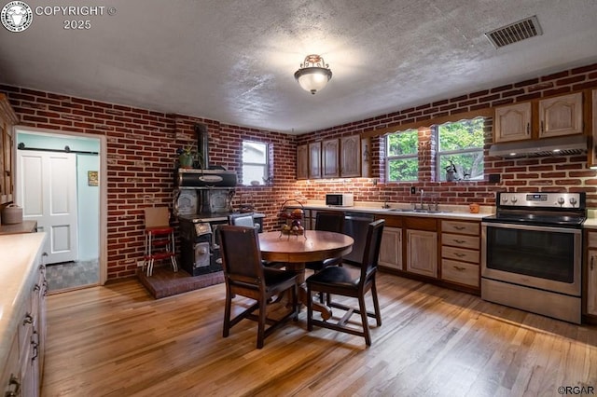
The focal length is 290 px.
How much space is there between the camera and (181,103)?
379 centimetres

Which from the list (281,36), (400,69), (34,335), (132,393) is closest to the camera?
(34,335)

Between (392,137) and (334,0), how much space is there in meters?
3.10

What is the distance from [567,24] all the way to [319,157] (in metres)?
3.61

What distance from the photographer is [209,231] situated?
377 cm

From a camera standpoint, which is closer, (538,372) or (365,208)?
(538,372)

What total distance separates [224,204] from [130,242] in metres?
1.41

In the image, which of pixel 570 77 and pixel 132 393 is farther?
pixel 570 77

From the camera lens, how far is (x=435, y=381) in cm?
182

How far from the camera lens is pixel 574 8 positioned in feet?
6.12

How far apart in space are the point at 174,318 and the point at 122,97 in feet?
8.75

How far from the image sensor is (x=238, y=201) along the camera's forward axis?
509 cm

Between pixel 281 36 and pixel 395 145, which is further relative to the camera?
pixel 395 145

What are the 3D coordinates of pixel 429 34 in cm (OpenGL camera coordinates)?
(98, 122, -216)

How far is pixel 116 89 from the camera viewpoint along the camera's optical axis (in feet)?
10.7

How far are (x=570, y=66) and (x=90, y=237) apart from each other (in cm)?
690

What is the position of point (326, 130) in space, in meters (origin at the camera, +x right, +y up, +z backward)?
(0.53, 1.27, -5.35)

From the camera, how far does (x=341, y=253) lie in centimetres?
237

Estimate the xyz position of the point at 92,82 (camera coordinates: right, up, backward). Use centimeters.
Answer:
(-215, 121, -303)

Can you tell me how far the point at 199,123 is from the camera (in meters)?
4.43

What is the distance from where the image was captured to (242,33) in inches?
82.8

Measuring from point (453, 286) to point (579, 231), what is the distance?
4.33 ft

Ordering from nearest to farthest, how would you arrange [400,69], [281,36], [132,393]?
[132,393] < [281,36] < [400,69]
